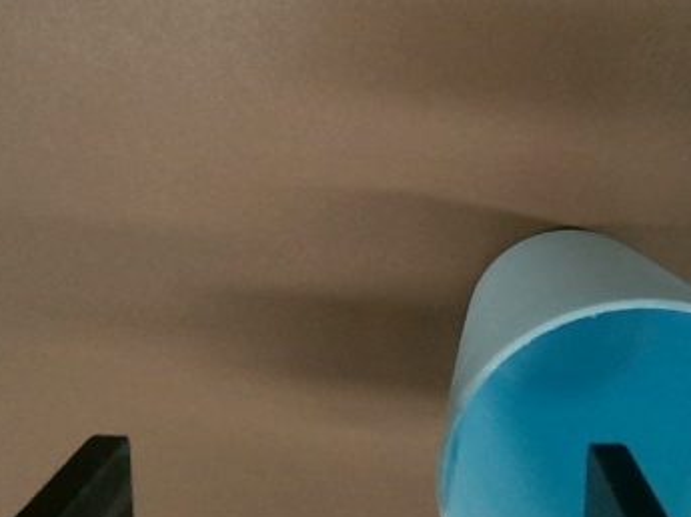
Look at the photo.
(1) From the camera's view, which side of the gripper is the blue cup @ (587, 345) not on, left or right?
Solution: left
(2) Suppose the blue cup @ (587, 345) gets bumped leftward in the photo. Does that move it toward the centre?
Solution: yes
